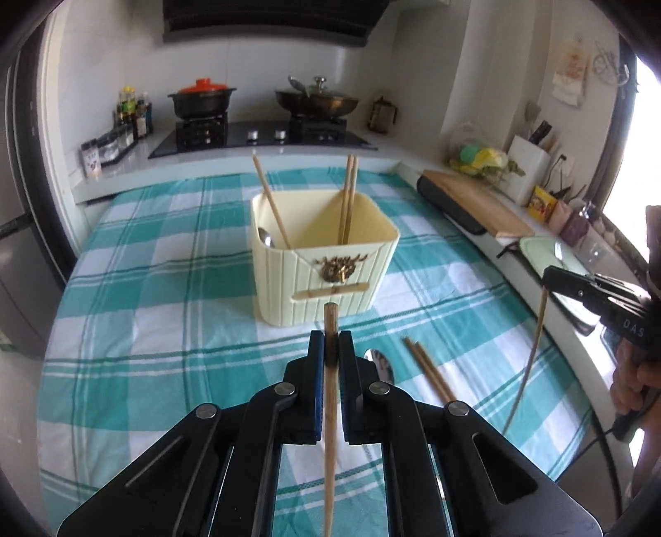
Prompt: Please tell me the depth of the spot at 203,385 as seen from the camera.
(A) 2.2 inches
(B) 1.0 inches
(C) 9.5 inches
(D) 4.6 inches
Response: C

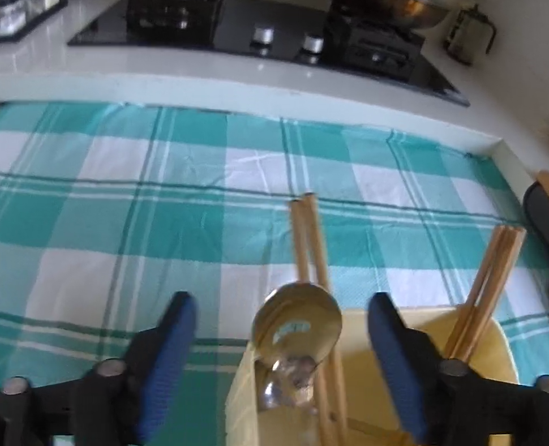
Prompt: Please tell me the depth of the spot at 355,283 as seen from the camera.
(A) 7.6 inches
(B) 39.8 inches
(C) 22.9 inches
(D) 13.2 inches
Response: D

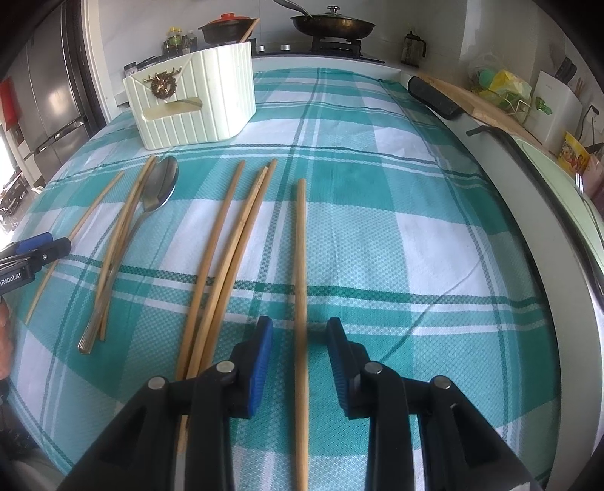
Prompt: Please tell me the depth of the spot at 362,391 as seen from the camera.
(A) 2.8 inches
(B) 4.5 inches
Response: A

